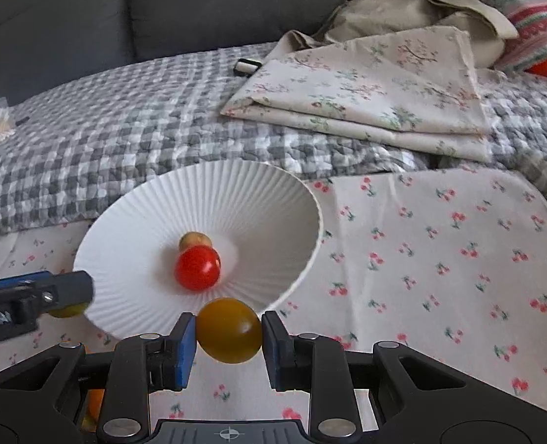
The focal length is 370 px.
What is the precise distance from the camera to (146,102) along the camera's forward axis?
0.50m

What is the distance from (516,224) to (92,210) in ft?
1.44

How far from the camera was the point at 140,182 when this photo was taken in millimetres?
389

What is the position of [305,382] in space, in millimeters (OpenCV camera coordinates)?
(10, 44, 94)

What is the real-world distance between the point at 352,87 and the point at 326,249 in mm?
234

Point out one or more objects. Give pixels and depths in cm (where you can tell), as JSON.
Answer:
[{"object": "plate", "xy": [131, 247], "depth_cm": 32.6}, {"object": "red tomato", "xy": [197, 268], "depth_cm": 28.3}, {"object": "yellow-orange round fruit", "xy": [229, 331], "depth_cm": 12.5}, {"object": "orange", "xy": [96, 404]}]

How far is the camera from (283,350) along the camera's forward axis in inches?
3.87

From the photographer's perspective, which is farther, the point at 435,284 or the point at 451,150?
the point at 451,150

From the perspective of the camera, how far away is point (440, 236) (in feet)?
0.97

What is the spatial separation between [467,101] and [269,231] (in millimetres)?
278

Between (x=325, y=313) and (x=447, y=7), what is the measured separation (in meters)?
0.51

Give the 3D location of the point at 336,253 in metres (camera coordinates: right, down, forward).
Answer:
(0.054, 0.027, 0.310)

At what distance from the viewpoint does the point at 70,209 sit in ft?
1.29

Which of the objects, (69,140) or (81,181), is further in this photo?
(69,140)

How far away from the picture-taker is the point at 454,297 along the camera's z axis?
0.25 metres

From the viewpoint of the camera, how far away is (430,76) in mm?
422

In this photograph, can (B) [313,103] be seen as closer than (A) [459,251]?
No

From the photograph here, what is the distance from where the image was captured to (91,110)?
0.54 meters
